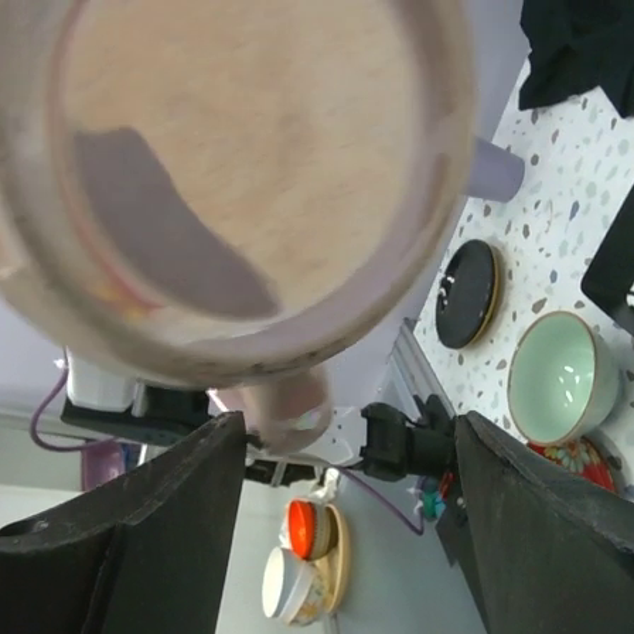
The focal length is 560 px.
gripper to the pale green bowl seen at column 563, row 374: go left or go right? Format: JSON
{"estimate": "right"}
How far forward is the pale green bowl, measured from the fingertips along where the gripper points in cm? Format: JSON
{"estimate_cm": 23.7}
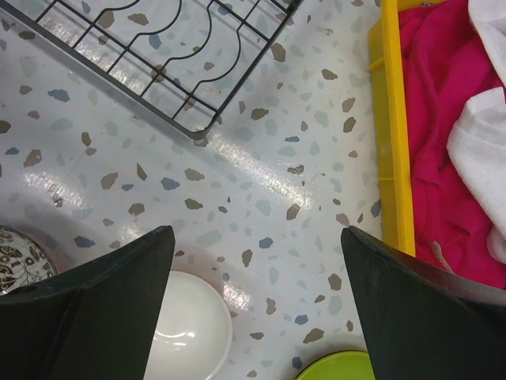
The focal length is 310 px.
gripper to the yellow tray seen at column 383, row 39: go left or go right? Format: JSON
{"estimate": "right"}
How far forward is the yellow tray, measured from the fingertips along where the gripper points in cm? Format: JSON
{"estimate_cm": 22.9}
